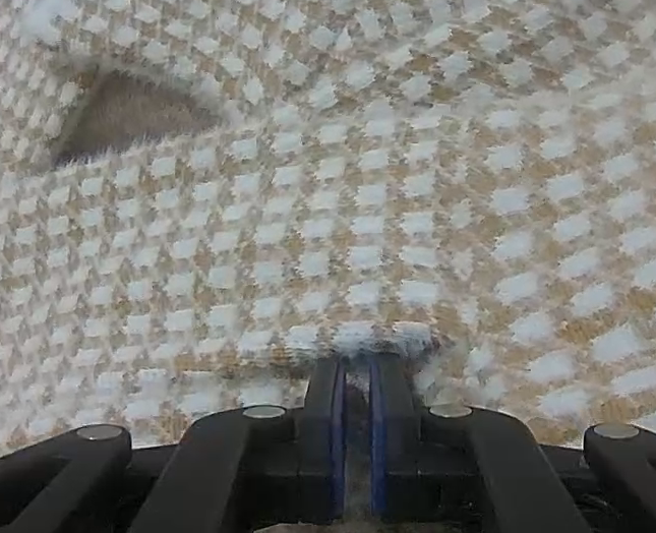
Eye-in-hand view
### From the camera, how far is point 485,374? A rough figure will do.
0.14 meters

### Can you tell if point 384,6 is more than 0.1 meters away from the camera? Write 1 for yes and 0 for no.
1

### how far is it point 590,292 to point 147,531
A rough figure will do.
0.10 meters

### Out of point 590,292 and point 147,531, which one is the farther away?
point 590,292

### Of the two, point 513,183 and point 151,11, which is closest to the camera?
point 513,183

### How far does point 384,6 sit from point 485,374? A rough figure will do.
0.13 meters

